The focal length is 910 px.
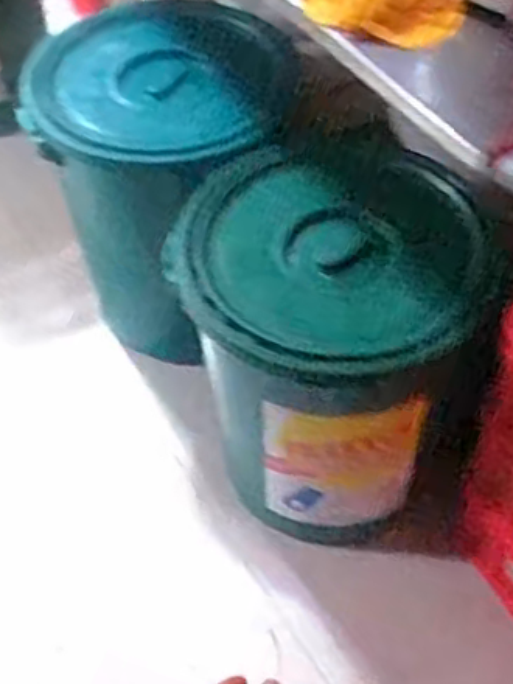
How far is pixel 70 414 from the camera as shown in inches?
65.55

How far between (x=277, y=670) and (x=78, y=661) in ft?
0.985

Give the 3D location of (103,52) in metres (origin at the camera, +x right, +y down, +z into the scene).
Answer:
(-0.248, -0.473, 1.497)

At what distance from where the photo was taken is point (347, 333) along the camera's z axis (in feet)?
3.690

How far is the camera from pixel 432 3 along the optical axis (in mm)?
983

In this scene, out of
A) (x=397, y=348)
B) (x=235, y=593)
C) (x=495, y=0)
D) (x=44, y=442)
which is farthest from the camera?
(x=44, y=442)

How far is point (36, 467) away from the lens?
64.68 inches

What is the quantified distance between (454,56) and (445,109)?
6.8 cm

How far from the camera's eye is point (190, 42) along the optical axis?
149.8 cm

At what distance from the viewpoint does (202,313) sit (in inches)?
44.68

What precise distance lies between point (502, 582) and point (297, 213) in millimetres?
658

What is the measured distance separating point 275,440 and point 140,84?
58.7 centimetres

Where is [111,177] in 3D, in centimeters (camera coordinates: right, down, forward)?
(-21.7, -24.7, 138.4)

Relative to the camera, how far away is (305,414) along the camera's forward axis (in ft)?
3.912

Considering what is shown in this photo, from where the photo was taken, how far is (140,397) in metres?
1.621

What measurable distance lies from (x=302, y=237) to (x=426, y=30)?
12.61 inches

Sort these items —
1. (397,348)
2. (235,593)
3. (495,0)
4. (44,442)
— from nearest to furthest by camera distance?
(495,0), (397,348), (235,593), (44,442)

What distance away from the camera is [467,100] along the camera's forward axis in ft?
3.458

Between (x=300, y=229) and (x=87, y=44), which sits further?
(x=87, y=44)

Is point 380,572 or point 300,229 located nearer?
point 300,229

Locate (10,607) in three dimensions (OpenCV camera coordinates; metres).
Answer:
(-0.385, 0.417, 1.479)

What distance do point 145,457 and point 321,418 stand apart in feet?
1.470
